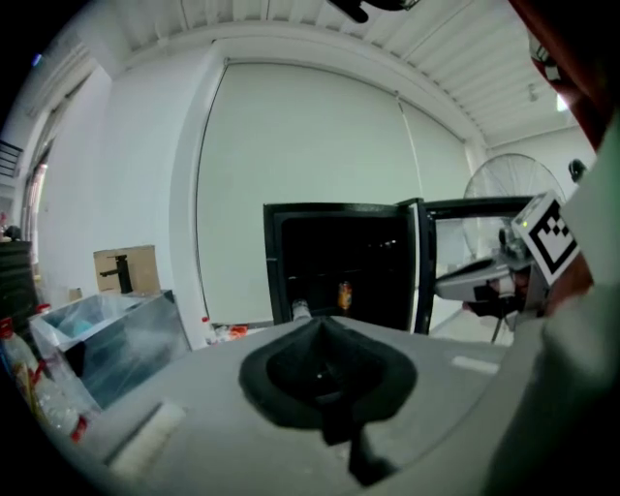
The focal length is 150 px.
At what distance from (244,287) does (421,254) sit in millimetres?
913

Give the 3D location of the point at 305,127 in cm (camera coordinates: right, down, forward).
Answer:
(-7.6, -85.3, 88.6)

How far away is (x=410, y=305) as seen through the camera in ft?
1.183

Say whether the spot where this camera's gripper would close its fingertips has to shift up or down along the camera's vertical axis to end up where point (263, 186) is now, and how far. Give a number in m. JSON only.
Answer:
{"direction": "up", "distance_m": 0.419}

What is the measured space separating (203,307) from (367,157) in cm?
159.2

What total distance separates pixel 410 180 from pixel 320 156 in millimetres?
880

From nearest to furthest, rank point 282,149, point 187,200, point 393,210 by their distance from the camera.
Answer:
point 393,210 → point 187,200 → point 282,149

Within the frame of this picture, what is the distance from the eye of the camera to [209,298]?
781mm

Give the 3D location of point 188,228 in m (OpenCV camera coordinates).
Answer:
(-0.752, -0.101, 0.698)

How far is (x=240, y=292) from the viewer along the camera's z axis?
83.5cm

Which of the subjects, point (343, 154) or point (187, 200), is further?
point (343, 154)

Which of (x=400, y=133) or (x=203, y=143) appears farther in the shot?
(x=400, y=133)

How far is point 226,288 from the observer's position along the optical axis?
81.0 centimetres

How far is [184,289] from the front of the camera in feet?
1.992

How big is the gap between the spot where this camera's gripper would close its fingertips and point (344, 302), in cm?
54.1

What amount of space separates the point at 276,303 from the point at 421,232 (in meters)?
0.368

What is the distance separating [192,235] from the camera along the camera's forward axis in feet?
2.394

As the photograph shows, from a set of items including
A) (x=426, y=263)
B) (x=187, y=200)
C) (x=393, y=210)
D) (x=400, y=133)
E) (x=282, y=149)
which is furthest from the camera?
(x=400, y=133)

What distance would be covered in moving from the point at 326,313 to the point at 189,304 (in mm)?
742

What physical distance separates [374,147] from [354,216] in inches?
43.33

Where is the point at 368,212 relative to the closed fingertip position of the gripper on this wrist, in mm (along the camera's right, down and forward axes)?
(122, -135, 237)

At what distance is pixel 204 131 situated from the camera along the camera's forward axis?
2.324ft

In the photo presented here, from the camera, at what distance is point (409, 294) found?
361mm

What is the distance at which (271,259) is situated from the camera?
0.938 ft

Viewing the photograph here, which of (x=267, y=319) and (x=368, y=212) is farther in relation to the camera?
(x=267, y=319)

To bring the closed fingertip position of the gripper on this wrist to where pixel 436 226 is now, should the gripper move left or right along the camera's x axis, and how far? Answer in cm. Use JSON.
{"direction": "right", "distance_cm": 29.3}

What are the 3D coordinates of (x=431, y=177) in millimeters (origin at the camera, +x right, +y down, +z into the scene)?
(1252, -734, 1260)
